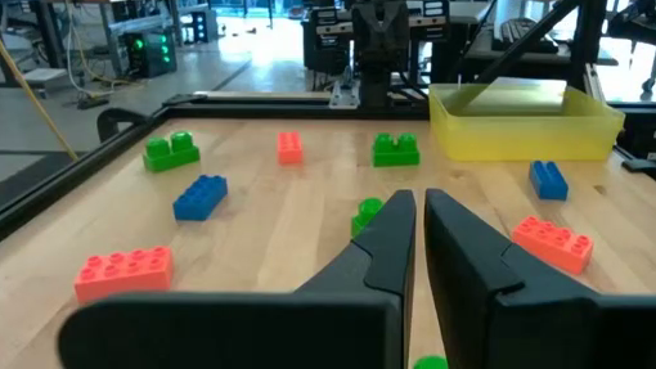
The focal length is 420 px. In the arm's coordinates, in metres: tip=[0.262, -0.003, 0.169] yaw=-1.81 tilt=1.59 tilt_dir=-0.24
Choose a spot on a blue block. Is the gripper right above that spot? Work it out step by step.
Blue block: at (202, 196)
Going straight down, the gripper lands: below the picture
Offset right in the picture ≈ -0.197 m
Offset up in the picture ≈ 0.300 m
Picture right, in the arm's axes = (cos(yaw), sin(yaw)) = (cos(-1.81), sin(-1.81)) = (-0.237, -0.972)
Picture up, in the arm's axes = (-sin(yaw), cos(yaw)) = (0.972, -0.237)
Move = offset right × picture right + offset up × picture up = -0.197 × (-0.237, -0.972) + 0.300 × (0.972, -0.237) = (0.338, 0.120) m
New position = tip + move = (0.262, -0.003) + (0.338, 0.120) = (0.600, 0.117) m
Distance to move = √(0.338² + 0.120²) = 0.359 m
Lined up (within 0.02 m)? 0.359 ≥ 0.02, so no
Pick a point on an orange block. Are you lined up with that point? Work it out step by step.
Orange block: at (560, 247)
Going straight down, the gripper lands: below the picture
Offset right in the picture ≈ 0.151 m
Offset up in the picture ≈ 0.221 m
Picture right, in the arm's axes = (cos(yaw), sin(yaw)) = (cos(-1.81), sin(-1.81)) = (-0.237, -0.972)
Picture up, in the arm's axes = (-sin(yaw), cos(yaw)) = (0.972, -0.237)
Move = offset right × picture right + offset up × picture up = 0.151 × (-0.237, -0.972) + 0.221 × (0.972, -0.237) = (0.179, -0.199) m
New position = tip + move = (0.262, -0.003) + (0.179, -0.199) = (0.441, -0.202) m
Distance to move = √(0.179² + (-0.199)²) = 0.268 m
Lined up (within 0.02 m)? 0.268 ≥ 0.02, so no
